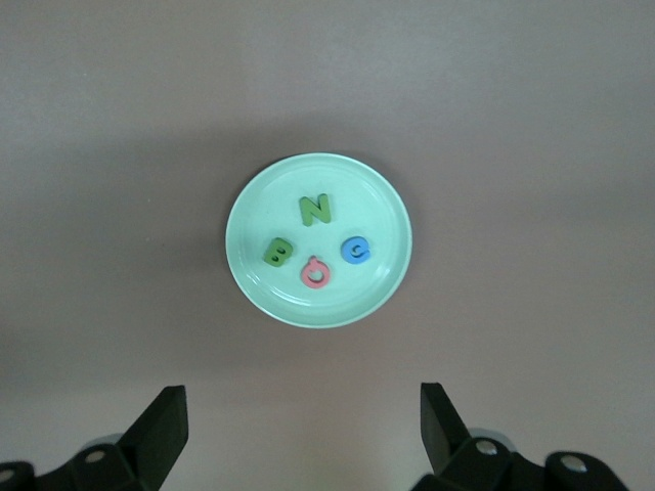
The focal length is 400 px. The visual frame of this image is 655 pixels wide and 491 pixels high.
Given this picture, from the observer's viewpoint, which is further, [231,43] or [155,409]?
[231,43]

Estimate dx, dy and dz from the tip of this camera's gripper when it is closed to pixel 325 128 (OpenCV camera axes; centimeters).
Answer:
(0.7, -18.2, 24.3)

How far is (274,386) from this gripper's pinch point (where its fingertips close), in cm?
37.5

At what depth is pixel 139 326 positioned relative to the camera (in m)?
0.48

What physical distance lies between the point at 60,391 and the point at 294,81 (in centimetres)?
48.2

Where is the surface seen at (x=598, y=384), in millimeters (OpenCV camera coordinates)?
(365, 187, 534)

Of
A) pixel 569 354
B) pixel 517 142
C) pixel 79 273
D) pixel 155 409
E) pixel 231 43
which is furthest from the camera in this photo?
pixel 569 354

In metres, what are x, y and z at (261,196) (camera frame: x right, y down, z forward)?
(-0.072, -0.053, 0.421)

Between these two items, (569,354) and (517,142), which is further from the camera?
(569,354)

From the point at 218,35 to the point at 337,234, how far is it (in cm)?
23.0

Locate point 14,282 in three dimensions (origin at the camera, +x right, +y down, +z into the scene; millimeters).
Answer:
(-363, 41, 452)

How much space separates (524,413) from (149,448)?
56.3 centimetres

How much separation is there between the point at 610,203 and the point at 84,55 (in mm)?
574

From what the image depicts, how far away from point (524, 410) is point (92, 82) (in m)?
0.65

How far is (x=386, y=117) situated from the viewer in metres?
0.41

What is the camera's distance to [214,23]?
0.37 meters

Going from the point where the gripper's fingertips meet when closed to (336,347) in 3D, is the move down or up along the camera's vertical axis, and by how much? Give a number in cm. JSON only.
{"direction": "down", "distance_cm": 6.6}

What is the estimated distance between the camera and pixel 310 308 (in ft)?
1.51

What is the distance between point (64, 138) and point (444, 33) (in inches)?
15.50

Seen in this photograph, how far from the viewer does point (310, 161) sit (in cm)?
40.0

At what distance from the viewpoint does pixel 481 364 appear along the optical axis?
51.5 cm

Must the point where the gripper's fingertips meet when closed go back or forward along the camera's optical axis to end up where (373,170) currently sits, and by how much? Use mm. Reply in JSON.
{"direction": "forward", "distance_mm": 234}

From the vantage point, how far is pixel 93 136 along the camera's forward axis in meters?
0.40

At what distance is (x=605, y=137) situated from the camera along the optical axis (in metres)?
0.42

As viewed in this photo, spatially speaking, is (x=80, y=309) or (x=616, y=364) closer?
(x=80, y=309)

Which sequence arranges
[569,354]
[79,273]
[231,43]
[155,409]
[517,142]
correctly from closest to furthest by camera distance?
[155,409]
[231,43]
[517,142]
[79,273]
[569,354]

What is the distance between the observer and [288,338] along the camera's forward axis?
49.0 centimetres
